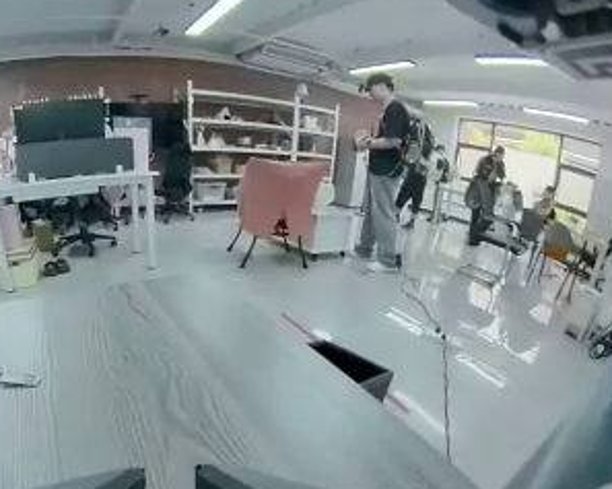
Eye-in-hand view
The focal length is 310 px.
[request] In this photo, does the surface at (x=275, y=273) lie less than 6 metres from the point the shot was taken from? Reply YES or NO.
[reply] YES
[request] What's the z-distance of the surface at (x=460, y=296) from the camera?
[reply] The depth is 2.79 metres.
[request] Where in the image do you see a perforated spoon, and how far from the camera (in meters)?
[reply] The camera can't see the perforated spoon from here.
[request] In the actual world, the dark open box located at (x=355, y=360) is how far from the surface at (x=299, y=219)?
[reply] Straight line: 2.32 metres.
